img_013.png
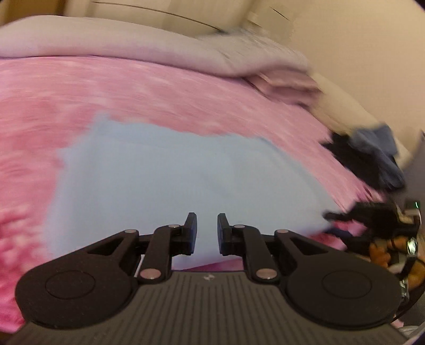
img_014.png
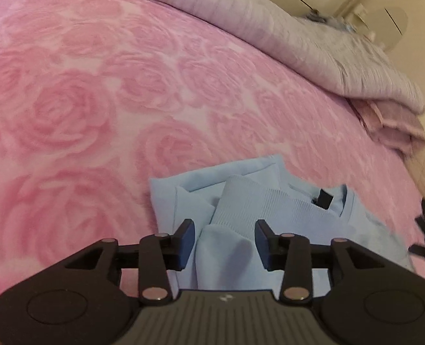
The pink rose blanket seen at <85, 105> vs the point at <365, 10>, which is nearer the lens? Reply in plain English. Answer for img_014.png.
Between the point at <365, 10> and the pink rose blanket seen at <85, 105>, the nearer to the camera turns out to be the pink rose blanket seen at <85, 105>.
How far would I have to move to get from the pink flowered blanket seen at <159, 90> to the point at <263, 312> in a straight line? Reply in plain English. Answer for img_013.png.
The pink flowered blanket seen at <159, 90> and the point at <263, 312> are 63.3 centimetres apart.
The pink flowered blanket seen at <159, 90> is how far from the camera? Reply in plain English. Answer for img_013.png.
The distance from the camera to the pink flowered blanket seen at <159, 90> is 58.0 centimetres.
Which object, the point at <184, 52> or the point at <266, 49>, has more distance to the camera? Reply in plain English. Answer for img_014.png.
Looking at the point at <184, 52> and the point at <266, 49>, the one further back is the point at <266, 49>.
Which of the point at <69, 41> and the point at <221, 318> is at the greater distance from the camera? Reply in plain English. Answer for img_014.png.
Measured from the camera, the farther of the point at <69, 41> and the point at <221, 318> is the point at <69, 41>.
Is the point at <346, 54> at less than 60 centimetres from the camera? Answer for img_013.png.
no
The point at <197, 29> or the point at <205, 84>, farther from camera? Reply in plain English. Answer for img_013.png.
Seen from the camera, of the point at <197, 29> and the point at <205, 84> the further one is the point at <197, 29>.
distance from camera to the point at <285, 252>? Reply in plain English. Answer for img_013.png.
The point at <285, 252> lies at roughly 7.5 centimetres from the camera.
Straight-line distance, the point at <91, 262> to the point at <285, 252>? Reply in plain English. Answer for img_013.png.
The estimated distance from the point at <285, 252> to the point at <91, 262> is 7.9 centimetres.
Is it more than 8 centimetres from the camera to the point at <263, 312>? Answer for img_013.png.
no
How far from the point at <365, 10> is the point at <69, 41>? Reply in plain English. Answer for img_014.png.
As the crow flies, the point at <69, 41> to the point at <365, 10> is 219.9 centimetres.
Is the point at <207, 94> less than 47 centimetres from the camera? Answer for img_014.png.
yes
